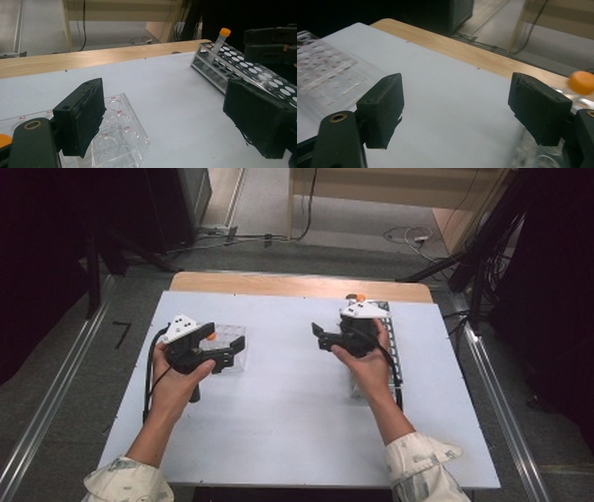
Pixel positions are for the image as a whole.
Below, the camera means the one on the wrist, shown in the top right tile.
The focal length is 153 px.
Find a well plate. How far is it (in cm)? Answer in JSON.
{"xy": [325, 73], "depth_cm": 21.5}
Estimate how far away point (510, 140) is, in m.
0.22
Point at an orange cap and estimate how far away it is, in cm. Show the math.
Position in the image: (582, 82)
Opposite edges: (580, 71), (580, 94)
Span in the image = 94 − 71 = 23 px
Actual span ≈ 2.0 cm
Distance = focal length × actual span / span in the image = 153 × 2.0 / 23 = 13.3 cm
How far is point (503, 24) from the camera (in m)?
2.01
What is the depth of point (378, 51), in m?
0.37
